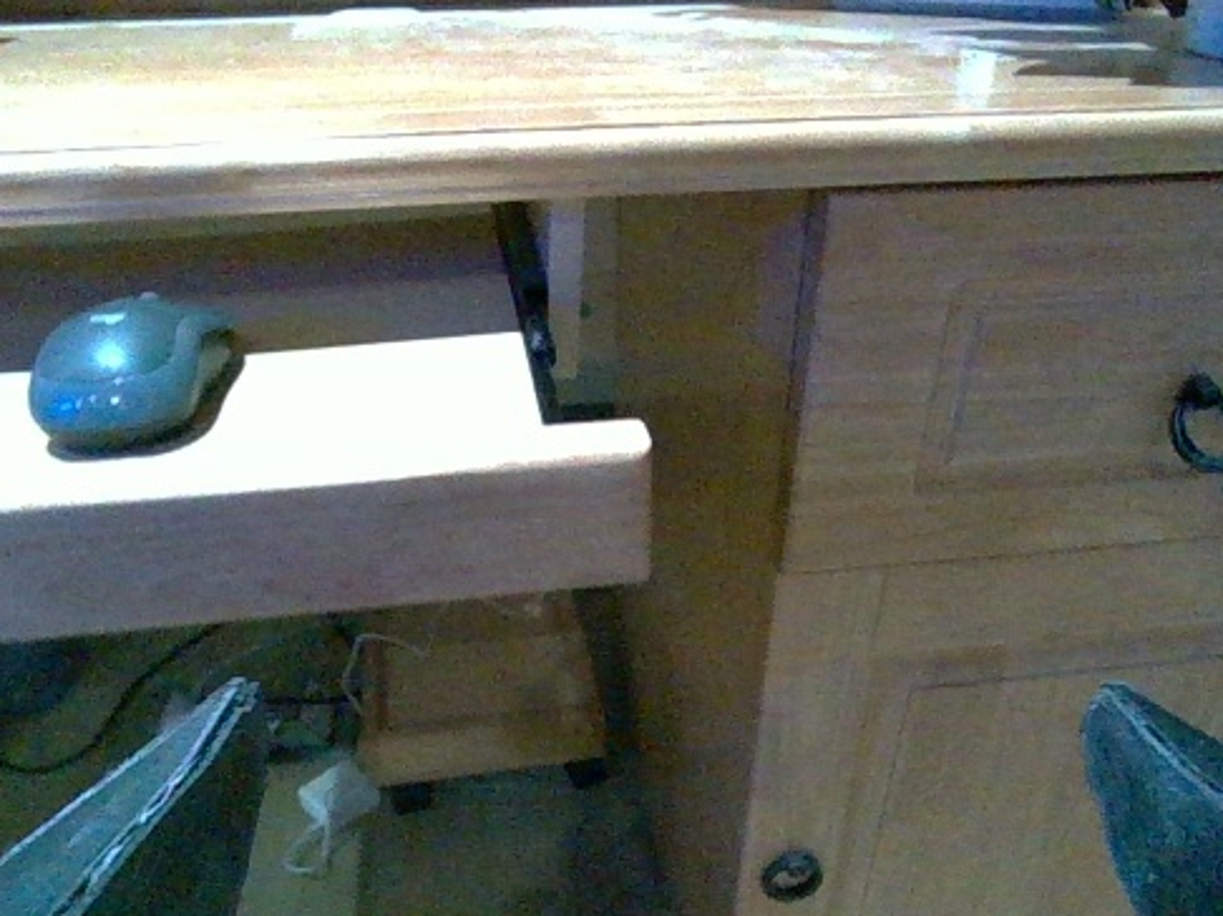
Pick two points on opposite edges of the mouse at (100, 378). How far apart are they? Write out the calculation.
True size ≈ 6.3 cm
Edge pixels: (29, 394), (229, 351)
Apparent size = √((229 − 29)² + (394 − 351)²) = 205 px
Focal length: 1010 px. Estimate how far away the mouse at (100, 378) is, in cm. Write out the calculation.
Distance = focal length × true size ÷ apparent size = 1010 × 6.3 ÷ 205 = 31.0 cm
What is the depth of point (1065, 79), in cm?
47.5
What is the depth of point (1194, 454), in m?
0.487
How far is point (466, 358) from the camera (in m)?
0.364
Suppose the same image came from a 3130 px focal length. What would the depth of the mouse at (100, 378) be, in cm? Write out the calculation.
Distance = focal length × true size ÷ apparent size = 3130 × 6.3 ÷ 205 = 96.2 cm
